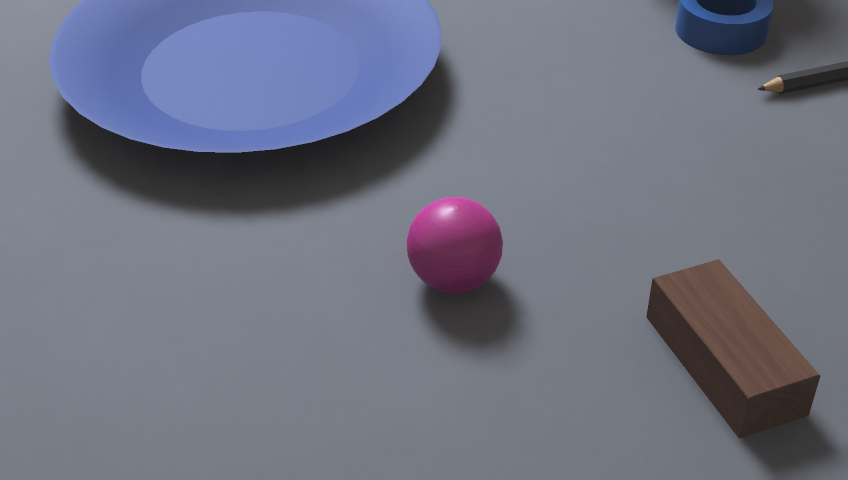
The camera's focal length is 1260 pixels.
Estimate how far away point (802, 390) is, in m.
0.465
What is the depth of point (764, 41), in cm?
67.7
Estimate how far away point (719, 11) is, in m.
0.698
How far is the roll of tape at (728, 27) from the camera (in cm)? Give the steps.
Physical span ≈ 4.8 cm
Edge pixels: (675, 27), (768, 27)
Span in the image = 768 - 675 = 93 px
Depth = focal length · physical span / span in the image = 1260 · 4.8 / 93 = 65.0 cm
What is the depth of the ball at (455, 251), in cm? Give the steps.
Physical span ≈ 3.9 cm
Edge pixels: (455, 197), (455, 292)
Span in the image = 292 - 197 = 95 px
Depth = focal length · physical span / span in the image = 1260 · 3.9 / 95 = 51.7 cm
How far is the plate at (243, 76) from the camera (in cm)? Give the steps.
Physical span ≈ 18.2 cm
Edge pixels: (52, 76), (426, 76)
Span in the image = 426 - 52 = 374 px
Depth = focal length · physical span / span in the image = 1260 · 18.2 / 374 = 61.3 cm
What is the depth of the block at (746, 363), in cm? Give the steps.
Physical span ≈ 7.3 cm
Edge pixels: (676, 271), (790, 421)
Span in the image = √((790 - 676)² + (421 - 271)²) = 188 px
Depth = focal length · physical span / span in the image = 1260 · 7.3 / 188 = 48.9 cm
